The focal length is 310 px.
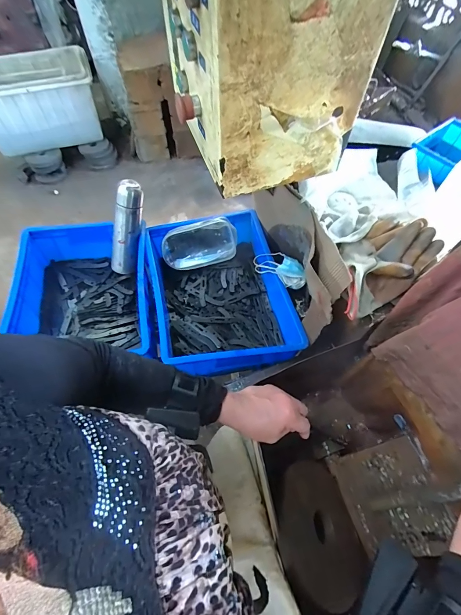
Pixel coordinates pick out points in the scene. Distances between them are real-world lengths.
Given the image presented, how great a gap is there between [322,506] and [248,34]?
650mm

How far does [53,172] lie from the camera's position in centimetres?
192.3

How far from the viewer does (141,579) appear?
0.661 feet

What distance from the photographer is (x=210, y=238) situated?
31.76 inches

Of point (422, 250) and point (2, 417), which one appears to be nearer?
point (2, 417)

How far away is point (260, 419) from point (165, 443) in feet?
0.604

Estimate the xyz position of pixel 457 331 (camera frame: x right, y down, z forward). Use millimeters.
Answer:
(284, 31, 386)

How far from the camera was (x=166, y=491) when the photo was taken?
24.3 centimetres

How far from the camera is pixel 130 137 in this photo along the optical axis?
1.840m

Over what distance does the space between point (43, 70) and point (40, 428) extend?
1.993 m

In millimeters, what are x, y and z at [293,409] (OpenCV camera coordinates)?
(90, 146, 442)

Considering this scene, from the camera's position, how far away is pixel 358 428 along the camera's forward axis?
65.8 cm

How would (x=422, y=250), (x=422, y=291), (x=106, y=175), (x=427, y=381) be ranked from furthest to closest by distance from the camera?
(x=106, y=175) → (x=422, y=250) → (x=422, y=291) → (x=427, y=381)

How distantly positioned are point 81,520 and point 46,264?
0.800 m

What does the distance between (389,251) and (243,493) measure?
19.22 inches

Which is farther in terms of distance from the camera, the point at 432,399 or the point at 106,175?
the point at 106,175

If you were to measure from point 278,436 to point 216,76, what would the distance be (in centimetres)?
45.7

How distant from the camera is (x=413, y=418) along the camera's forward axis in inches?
17.64

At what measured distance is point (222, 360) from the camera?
2.025ft

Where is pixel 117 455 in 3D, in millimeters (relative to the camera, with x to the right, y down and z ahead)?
(-89, 118, 245)

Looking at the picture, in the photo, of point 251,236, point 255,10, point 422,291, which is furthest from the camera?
point 251,236

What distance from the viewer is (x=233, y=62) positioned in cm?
32.3

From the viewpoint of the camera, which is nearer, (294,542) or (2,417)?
(2,417)
